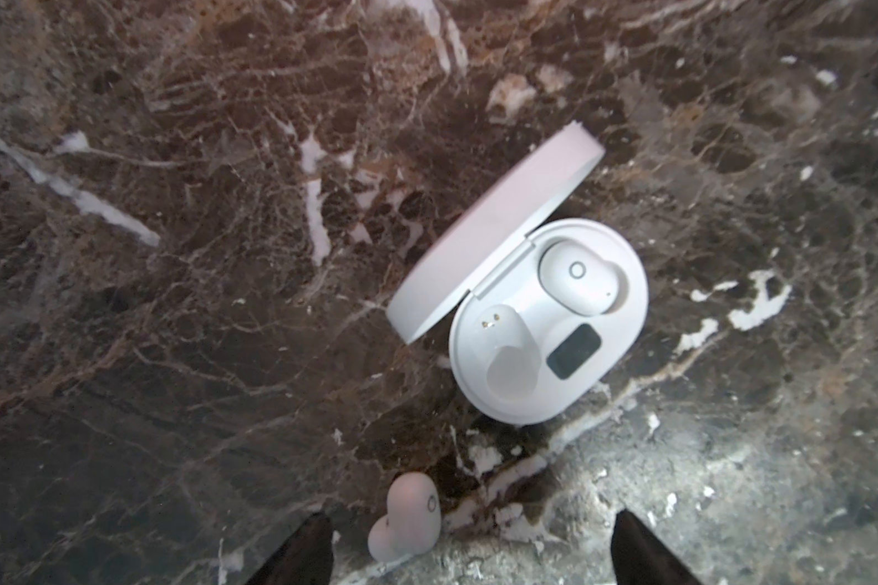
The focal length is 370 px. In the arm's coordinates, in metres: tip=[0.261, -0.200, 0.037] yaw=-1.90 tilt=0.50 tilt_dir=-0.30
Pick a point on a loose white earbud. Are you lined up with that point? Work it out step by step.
Loose white earbud: at (407, 525)
Where the gripper would land: (465, 489)
Gap right in the image ≈ -0.018 m
Gap up in the image ≈ -0.004 m
Image right, in the arm's axes = (cos(yaw), sin(yaw)) = (cos(-1.90), sin(-1.90)) = (-0.323, -0.946)
Image up, in the arm's axes = (-sin(yaw), cos(yaw)) = (0.946, -0.323)
Move = gap right × image right + gap up × image up = -0.018 × (-0.323, -0.946) + (-0.004) × (0.946, -0.323) = (0.002, 0.018) m
New position = tip + move = (0.261, -0.200) + (0.002, 0.018) = (0.263, -0.182) m
Distance to move = √(0.002² + 0.018²) = 0.018 m
Lined up (within 0.02 m)? 0.018 < 0.02, so yes
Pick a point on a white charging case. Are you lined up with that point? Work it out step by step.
White charging case: at (544, 367)
Where the gripper would land: (465, 489)
Gap right in the image ≈ 0.022 m
Gap up in the image ≈ 0.039 m
Image right, in the arm's axes = (cos(yaw), sin(yaw)) = (cos(-1.90), sin(-1.90)) = (-0.323, -0.946)
Image up, in the arm's axes = (-sin(yaw), cos(yaw)) = (0.946, -0.323)
Move = gap right × image right + gap up × image up = 0.022 × (-0.323, -0.946) + 0.039 × (0.946, -0.323) = (0.030, -0.033) m
New position = tip + move = (0.261, -0.200) + (0.030, -0.033) = (0.291, -0.233) m
Distance to move = √(0.030² + (-0.033)²) = 0.045 m
Lined up (within 0.02 m)? 0.045 ≥ 0.02, so no
